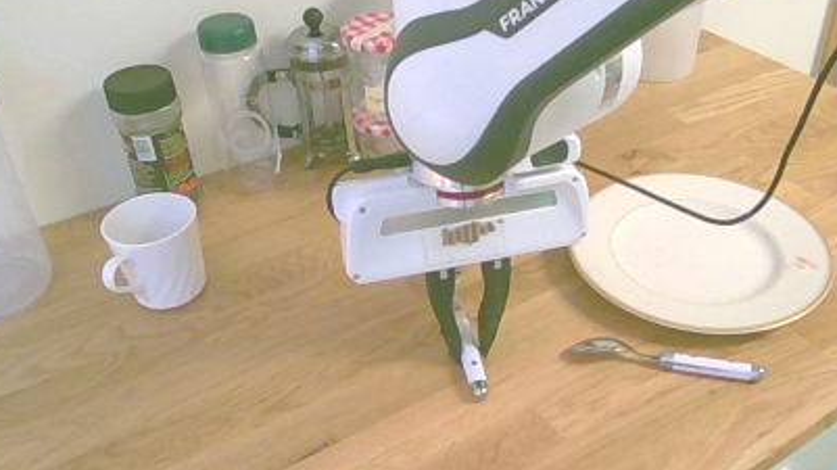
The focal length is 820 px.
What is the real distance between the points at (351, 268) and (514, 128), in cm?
23.9
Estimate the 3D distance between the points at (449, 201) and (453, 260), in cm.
5.6
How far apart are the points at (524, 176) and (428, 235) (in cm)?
8.6
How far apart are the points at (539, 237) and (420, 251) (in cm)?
9.8
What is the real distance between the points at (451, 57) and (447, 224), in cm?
21.8
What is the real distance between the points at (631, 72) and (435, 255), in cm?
21.5
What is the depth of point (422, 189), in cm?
61.2
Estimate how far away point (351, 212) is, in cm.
60.5
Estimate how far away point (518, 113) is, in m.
0.425
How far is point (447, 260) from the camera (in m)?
0.645
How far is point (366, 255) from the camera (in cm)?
62.4
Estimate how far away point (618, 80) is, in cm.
50.7
